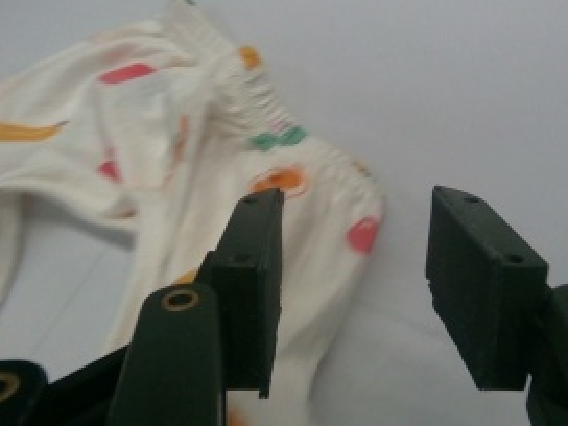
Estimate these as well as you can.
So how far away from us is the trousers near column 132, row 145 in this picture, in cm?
Approx. 23.1 centimetres
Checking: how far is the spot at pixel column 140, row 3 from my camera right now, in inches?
Approx. 11.2 inches
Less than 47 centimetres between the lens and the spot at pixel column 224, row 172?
Yep
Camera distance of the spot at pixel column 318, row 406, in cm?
Approx. 16.0 centimetres
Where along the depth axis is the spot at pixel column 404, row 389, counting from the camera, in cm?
Approx. 15.7 centimetres
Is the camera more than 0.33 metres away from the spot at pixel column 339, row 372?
Nope
